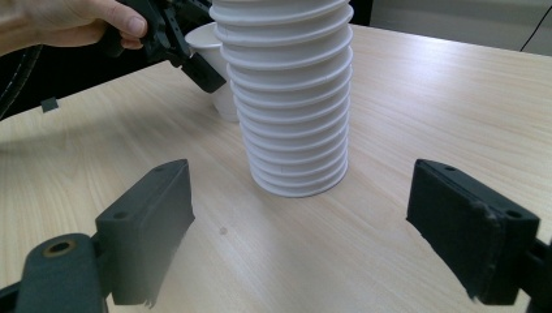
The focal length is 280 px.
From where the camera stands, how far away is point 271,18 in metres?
0.144

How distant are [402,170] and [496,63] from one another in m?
0.253

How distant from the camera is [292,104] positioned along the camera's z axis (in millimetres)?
175

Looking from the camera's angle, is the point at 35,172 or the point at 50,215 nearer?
the point at 50,215

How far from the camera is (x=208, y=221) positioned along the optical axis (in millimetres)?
219

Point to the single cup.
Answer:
(218, 98)

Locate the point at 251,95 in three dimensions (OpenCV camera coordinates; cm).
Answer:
(-1.5, -3.9, 18.2)

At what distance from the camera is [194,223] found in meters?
0.218

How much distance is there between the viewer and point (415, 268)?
0.171m

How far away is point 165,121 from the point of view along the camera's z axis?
348 mm

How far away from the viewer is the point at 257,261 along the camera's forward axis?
187 millimetres

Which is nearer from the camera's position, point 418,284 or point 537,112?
point 418,284

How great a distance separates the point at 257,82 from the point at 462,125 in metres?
0.217

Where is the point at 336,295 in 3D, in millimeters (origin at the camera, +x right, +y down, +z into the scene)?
(36, 81, 164)

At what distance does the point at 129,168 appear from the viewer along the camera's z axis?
28.4 centimetres

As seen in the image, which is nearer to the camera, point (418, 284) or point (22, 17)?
point (418, 284)

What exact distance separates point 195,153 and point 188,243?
0.109m

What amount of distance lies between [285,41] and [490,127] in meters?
0.232
